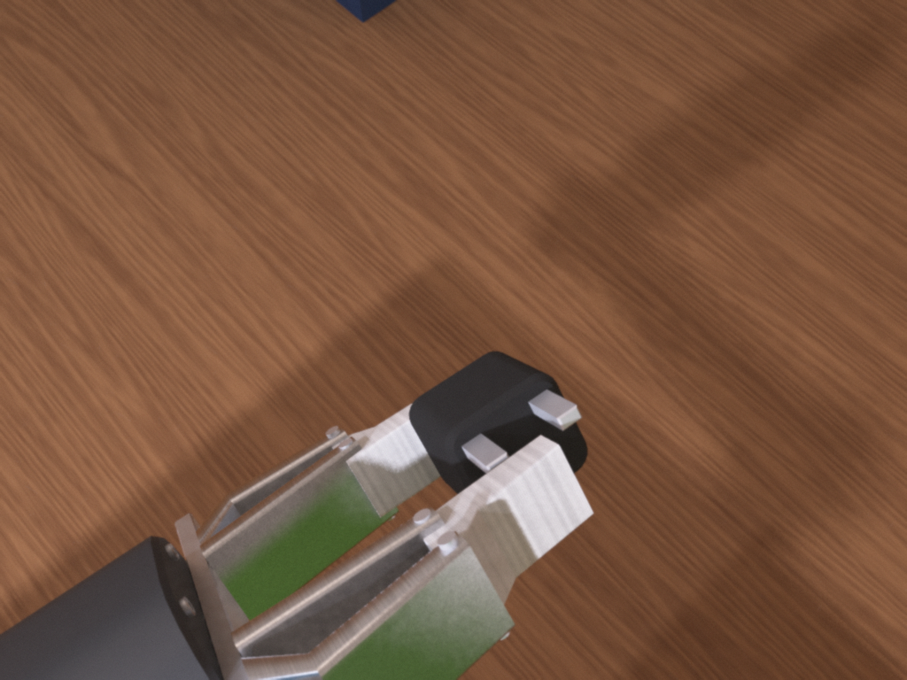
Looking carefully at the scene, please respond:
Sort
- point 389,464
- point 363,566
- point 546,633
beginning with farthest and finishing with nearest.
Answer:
point 546,633
point 389,464
point 363,566

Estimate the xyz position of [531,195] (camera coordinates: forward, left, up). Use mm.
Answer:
(1431, -125, 233)

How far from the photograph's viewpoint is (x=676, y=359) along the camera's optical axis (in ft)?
4.26

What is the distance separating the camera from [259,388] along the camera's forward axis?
1.29m

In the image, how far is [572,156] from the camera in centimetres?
146.4

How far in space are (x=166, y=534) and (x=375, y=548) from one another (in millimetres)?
1076

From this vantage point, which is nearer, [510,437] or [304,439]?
[510,437]

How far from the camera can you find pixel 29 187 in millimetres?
1452

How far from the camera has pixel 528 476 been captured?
0.695 ft

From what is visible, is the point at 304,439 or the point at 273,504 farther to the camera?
the point at 304,439

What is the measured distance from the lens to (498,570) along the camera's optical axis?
20.8 centimetres

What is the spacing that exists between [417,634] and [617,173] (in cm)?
133.2

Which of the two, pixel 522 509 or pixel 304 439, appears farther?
pixel 304 439

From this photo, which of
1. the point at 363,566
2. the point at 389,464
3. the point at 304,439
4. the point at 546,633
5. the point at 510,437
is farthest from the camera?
the point at 304,439

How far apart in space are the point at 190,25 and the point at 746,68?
989 millimetres

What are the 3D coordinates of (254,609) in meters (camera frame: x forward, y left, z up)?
(0.255, 0.057, -0.077)

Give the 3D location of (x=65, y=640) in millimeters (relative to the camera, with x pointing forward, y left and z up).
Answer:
(203, 89, -69)

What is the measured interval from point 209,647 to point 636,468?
1072mm

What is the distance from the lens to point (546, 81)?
5.038 feet

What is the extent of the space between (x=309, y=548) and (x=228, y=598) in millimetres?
29

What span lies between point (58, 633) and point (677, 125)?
56.30 inches

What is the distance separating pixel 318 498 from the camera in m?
0.26

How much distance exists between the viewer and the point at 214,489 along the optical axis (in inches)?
48.10
